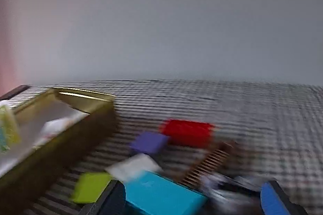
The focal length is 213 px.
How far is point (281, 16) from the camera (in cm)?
40.4
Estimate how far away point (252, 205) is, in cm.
15.7
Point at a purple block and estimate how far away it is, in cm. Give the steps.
Location: (150, 142)
Endpoints: (131, 142), (166, 144)
Apparent size = √((166 - 131)² + (144 - 142)²) = 35 px
Real size ≈ 4.3 cm
Distance from the camera = focal length × real size / apparent size = 213 × 4.3 / 35 = 26.2 cm
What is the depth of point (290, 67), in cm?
45.7
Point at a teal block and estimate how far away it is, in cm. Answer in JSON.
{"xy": [162, 206], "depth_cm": 15.6}
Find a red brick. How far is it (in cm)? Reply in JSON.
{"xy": [188, 132], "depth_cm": 26.9}
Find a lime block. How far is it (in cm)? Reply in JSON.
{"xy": [91, 187], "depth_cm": 17.1}
